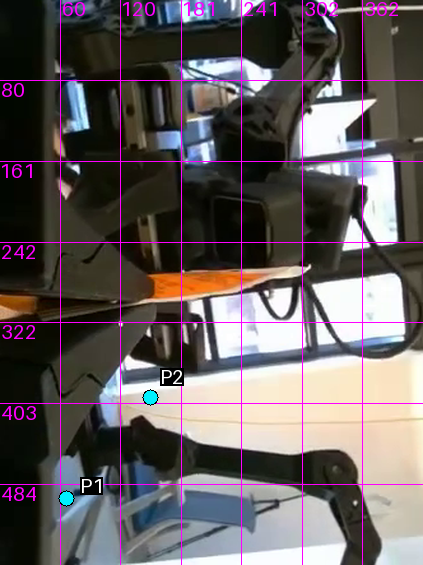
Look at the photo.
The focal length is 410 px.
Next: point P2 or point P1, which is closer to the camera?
point P1
